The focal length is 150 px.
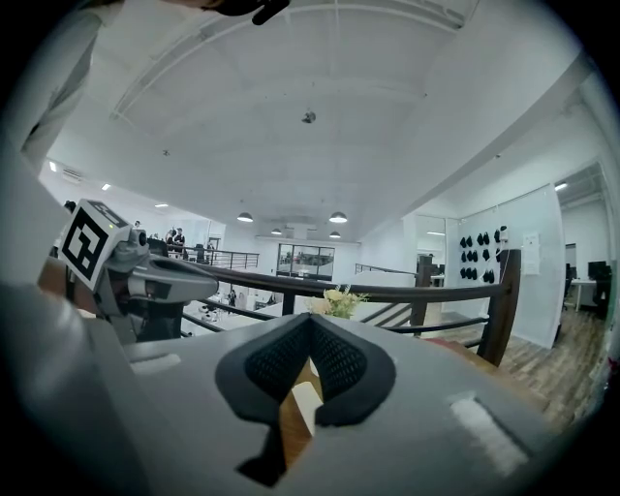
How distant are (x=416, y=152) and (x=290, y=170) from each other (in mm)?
2858

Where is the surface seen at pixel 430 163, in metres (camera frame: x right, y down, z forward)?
(1.658, -1.099, 1.509)

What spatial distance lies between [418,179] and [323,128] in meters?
1.934

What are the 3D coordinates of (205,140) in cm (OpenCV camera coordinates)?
(-233.0, -231.7, 248.6)

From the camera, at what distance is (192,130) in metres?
2.133

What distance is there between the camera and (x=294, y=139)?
2.621 m

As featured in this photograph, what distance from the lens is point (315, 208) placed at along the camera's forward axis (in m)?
5.417

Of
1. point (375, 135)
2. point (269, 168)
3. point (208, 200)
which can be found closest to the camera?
point (375, 135)

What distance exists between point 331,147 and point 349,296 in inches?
128.80

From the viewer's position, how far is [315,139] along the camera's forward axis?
261.2cm

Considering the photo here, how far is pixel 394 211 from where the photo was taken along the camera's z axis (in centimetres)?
283.2

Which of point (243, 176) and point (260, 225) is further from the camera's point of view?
point (260, 225)

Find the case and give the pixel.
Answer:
(301, 406)

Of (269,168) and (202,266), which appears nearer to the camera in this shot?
(202,266)

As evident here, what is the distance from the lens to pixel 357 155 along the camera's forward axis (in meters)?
2.961

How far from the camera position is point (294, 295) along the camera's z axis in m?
0.725

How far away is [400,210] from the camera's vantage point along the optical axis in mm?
2559

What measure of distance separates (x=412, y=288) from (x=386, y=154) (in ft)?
10.956
